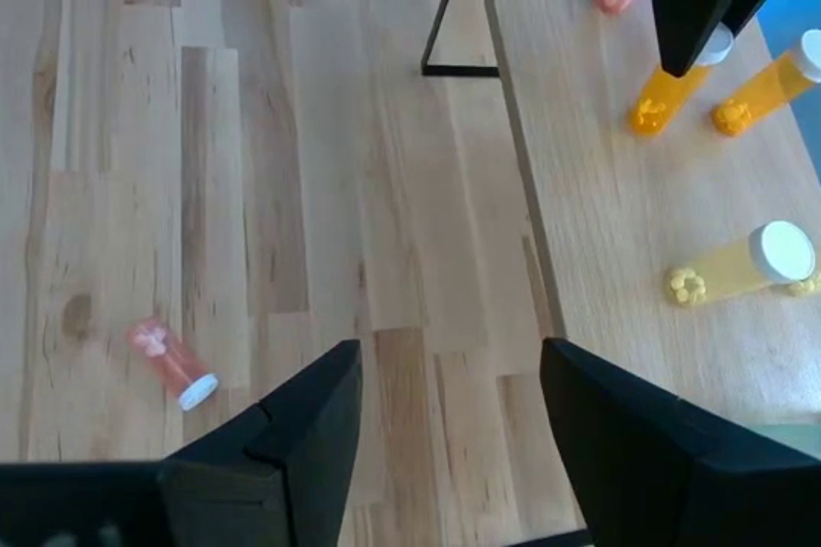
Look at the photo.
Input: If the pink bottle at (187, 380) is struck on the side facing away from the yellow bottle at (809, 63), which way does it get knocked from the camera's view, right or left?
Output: right
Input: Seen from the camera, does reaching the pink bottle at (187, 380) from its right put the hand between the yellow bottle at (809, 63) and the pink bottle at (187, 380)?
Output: yes
